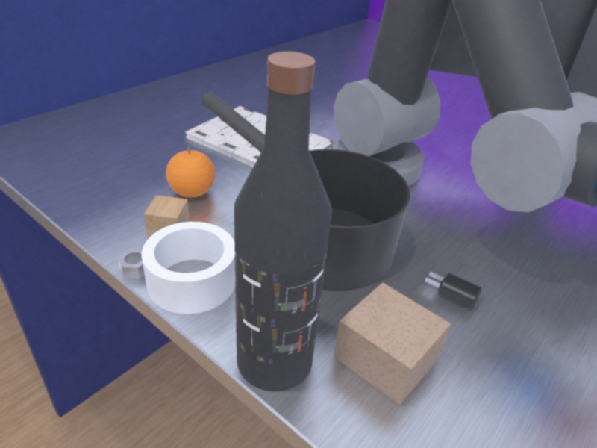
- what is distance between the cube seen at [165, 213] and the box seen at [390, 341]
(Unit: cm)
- 31.4 cm
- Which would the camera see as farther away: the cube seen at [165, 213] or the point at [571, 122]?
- The cube seen at [165, 213]
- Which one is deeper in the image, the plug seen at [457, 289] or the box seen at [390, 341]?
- The plug
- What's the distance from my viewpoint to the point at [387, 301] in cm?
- 49.4 cm
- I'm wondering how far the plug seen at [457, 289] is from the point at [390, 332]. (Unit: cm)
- 14.3 cm
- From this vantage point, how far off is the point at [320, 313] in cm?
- 55.0 cm
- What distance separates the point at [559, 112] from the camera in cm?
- 51.3 cm
